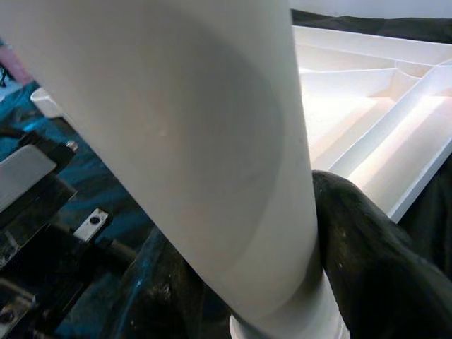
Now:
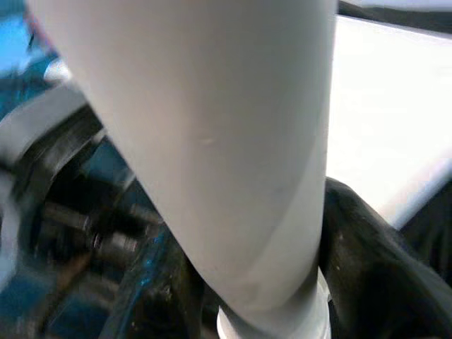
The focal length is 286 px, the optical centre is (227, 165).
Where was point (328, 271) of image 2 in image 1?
on the gripper
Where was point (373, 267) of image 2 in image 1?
on the gripper
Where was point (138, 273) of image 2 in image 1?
on the gripper
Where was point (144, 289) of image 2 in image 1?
on the gripper
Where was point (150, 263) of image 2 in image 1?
on the gripper
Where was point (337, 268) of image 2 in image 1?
on the gripper
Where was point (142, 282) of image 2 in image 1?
on the gripper
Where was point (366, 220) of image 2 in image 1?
on the gripper
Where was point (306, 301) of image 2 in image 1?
on the gripper
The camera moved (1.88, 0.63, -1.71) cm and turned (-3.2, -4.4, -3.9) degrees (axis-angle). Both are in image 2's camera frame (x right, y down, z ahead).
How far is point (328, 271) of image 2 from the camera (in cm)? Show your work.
In image 1: it moves with the camera, so can't triangulate
Depth by eye ≈ 6.6 cm
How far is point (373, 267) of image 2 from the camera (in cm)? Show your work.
In image 1: it moves with the camera, so can't triangulate
Depth by eye ≈ 5.6 cm
